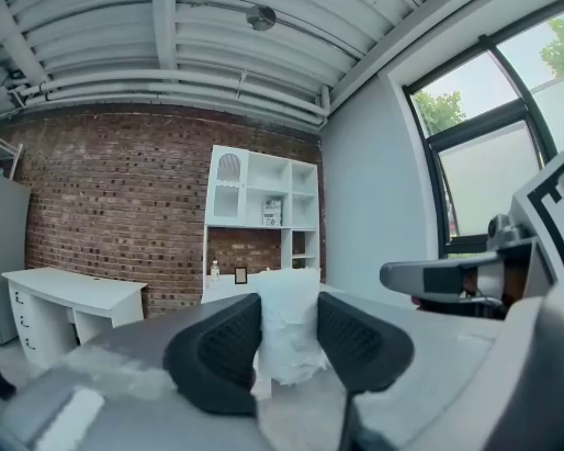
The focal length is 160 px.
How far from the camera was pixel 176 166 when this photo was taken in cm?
137.5

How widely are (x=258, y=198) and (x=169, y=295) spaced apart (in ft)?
4.076

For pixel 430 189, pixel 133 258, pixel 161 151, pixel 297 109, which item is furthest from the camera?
pixel 297 109

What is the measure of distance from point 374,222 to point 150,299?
2.104m

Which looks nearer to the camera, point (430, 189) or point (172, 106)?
point (430, 189)

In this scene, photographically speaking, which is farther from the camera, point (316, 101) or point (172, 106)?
point (316, 101)

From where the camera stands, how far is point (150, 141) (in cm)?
127.6

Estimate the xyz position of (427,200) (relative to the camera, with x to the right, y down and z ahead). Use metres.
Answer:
(1.054, -0.160, 0.966)

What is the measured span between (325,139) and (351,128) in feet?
1.481

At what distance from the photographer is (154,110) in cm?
127.9

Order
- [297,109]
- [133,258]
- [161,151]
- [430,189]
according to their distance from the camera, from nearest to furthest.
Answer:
[430,189] → [133,258] → [161,151] → [297,109]

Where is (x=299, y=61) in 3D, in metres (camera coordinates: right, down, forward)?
(0.178, -1.682, 1.242)

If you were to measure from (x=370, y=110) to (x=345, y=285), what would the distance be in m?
1.775

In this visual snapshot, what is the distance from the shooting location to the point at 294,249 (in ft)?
5.675

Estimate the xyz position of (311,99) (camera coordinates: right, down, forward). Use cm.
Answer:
(37.8, -161.6, 176.3)

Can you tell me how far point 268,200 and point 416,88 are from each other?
1838mm

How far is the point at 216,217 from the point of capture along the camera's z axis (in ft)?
3.931

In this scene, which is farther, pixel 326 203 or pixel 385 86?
pixel 326 203

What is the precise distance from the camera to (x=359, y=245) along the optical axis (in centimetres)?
147.9

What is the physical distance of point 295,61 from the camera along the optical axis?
124.5 cm

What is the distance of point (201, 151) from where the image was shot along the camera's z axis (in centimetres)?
147.0

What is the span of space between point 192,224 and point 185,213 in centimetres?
11.9

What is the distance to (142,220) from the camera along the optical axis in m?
1.243
